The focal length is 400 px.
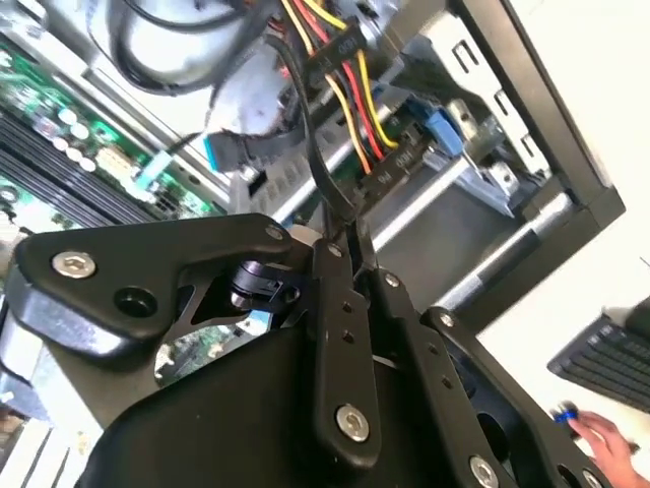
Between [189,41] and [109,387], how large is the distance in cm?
25.6

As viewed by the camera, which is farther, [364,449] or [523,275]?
[523,275]

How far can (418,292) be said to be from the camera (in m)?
0.211

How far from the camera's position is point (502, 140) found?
0.172 m

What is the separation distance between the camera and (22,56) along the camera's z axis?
23.7 centimetres

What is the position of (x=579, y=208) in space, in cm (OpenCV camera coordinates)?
(11.1, -1.5, 17.3)

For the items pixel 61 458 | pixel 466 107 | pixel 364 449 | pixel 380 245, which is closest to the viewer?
pixel 364 449

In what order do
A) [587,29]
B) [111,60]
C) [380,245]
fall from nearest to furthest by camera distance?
[380,245]
[111,60]
[587,29]

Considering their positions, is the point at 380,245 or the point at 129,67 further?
the point at 129,67

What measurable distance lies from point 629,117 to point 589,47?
0.279 ft

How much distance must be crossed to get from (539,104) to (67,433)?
0.167 m

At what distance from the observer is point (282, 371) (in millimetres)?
76

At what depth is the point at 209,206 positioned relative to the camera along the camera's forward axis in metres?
0.299

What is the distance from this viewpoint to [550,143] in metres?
0.155

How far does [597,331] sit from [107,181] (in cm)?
69.4

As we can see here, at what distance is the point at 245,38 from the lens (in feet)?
0.731

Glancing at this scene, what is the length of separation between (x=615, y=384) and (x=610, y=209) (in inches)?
26.96

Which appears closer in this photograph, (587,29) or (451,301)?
(451,301)

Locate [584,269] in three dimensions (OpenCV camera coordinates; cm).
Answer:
(28.6, 2.9, 43.7)

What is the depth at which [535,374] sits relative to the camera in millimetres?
670

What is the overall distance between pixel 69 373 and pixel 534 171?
16.8 cm

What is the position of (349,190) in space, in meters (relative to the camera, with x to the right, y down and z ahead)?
(0.010, -0.021, 0.157)

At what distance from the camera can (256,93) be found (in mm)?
284
